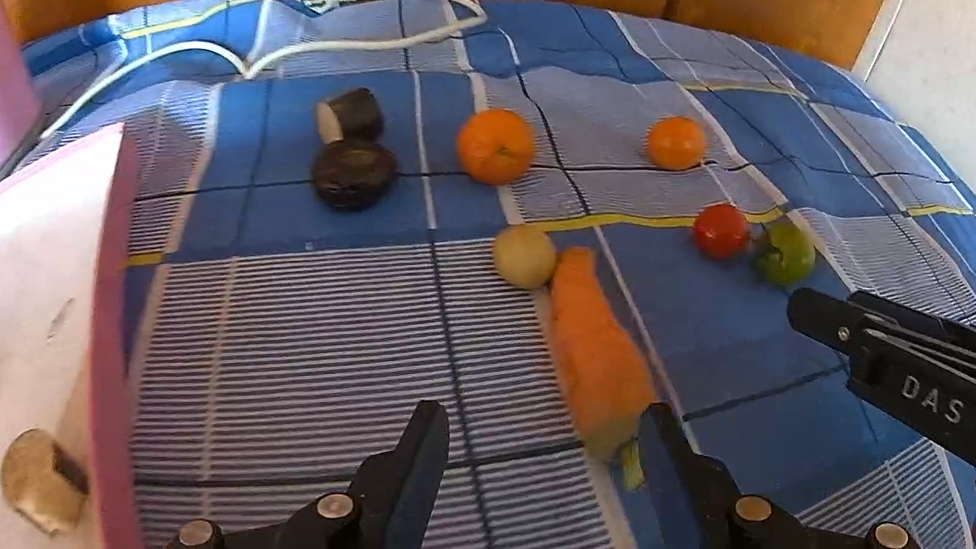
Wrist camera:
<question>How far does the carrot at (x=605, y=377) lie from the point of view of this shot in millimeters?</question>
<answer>155 millimetres</answer>
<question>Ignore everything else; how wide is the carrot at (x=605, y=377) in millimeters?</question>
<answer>28 millimetres</answer>
